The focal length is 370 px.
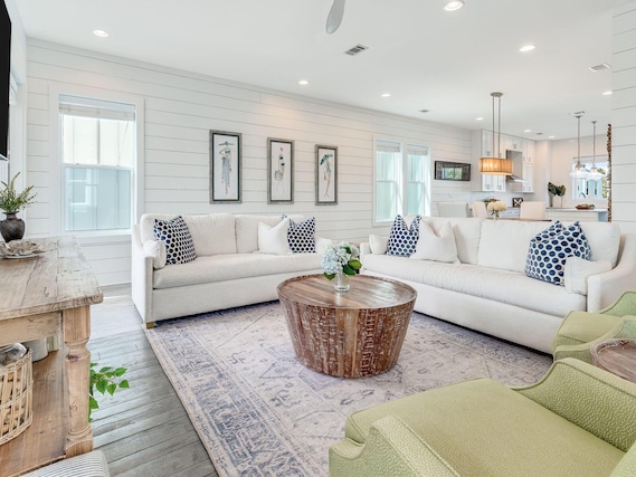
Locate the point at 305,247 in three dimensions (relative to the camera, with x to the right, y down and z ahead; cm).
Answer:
(-15, 11, 446)

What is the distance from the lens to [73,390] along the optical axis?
1.01 meters

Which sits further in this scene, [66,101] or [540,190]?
[540,190]

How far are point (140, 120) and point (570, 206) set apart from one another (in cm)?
1024

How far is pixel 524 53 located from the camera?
4.34m

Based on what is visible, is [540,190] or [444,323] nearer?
[444,323]

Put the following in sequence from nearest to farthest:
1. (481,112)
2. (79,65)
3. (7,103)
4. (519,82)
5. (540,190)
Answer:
(7,103), (79,65), (519,82), (481,112), (540,190)

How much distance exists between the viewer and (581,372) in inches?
44.7

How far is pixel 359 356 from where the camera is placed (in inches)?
90.0

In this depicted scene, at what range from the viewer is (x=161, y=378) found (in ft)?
7.56

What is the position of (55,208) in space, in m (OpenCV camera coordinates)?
(-2.92, -0.34, 4.00)

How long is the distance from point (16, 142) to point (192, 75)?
2.19 metres

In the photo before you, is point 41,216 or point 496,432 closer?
point 496,432

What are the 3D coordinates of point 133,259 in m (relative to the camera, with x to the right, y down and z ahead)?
(-1.86, 0.21, 3.66)

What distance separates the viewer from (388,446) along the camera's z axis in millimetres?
780

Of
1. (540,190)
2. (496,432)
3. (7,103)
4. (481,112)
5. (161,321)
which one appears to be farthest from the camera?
(540,190)

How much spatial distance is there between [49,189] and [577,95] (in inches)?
294

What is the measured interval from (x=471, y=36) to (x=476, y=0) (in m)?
0.71

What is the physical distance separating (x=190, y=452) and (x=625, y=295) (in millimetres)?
2334

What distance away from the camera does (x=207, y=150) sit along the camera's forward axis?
4.98m

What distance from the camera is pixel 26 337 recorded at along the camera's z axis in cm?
95

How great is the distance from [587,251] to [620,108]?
5.12 ft

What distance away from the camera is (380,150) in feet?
23.5
